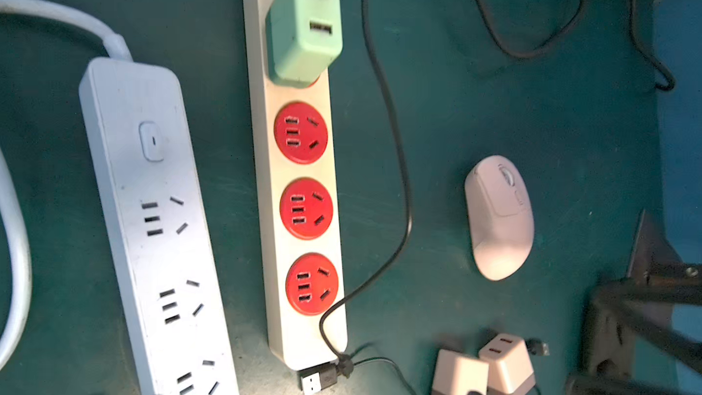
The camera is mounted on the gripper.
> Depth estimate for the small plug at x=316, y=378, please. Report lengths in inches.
around 9 inches
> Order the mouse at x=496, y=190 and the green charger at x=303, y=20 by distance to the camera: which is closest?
the green charger
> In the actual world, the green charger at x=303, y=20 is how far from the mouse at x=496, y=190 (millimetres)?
around 218 millimetres
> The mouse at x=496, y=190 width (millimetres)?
around 54 millimetres
